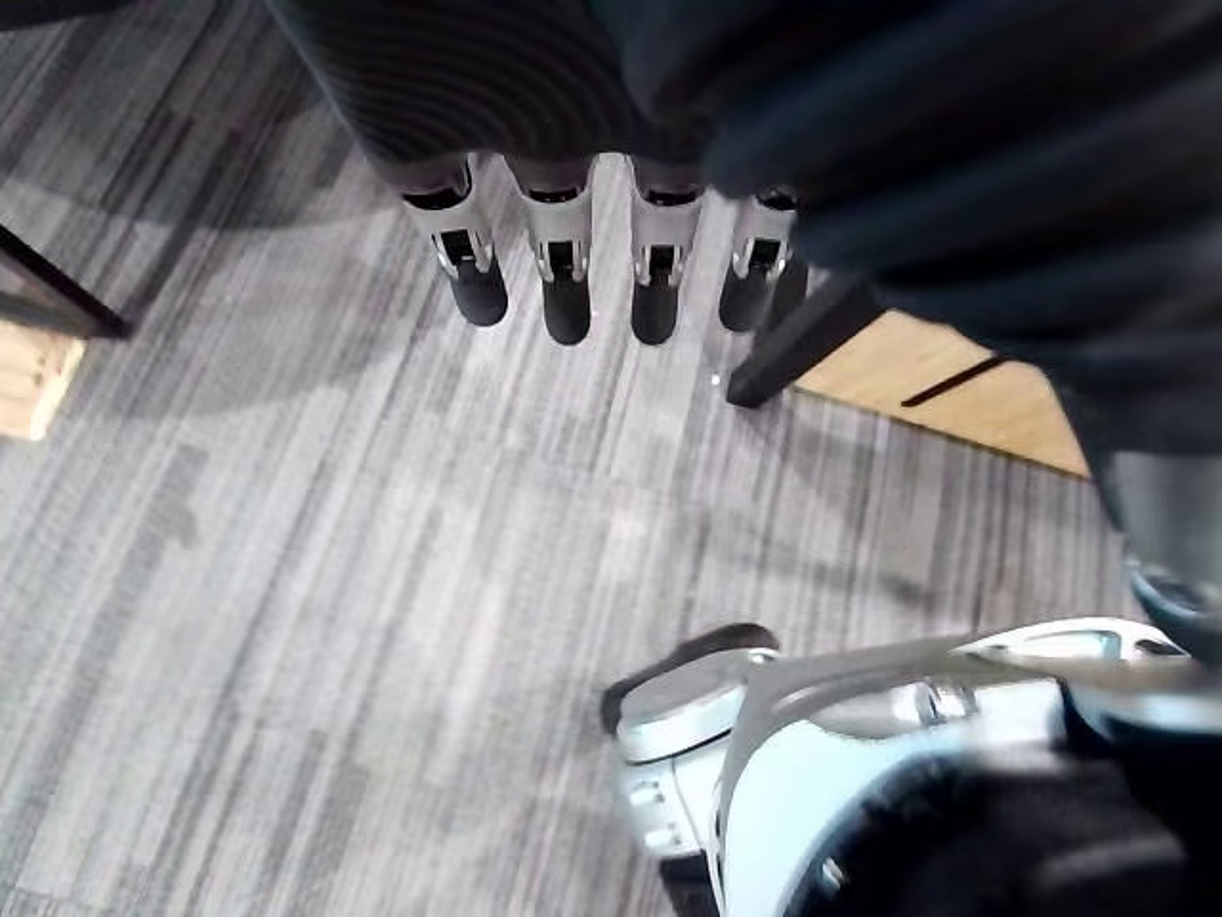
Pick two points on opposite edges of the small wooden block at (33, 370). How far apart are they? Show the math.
Physical size ≈ 10.3 cm
Edges: (19, 436), (43, 330)
Size in pixels = √((43 - 19)² + (436 - 330)²) = 109 px
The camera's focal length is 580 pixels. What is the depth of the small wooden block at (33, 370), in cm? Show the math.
Distance from the camera = focal length × physical size / size in pixels = 580 × 10.3 / 109 = 54.8 cm
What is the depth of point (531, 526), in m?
0.588
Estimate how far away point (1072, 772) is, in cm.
14.6
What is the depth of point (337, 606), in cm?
53.8
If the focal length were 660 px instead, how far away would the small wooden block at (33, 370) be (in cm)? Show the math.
Distance from the camera = focal length × physical size / size in pixels = 660 × 10.3 / 109 = 62.4 cm
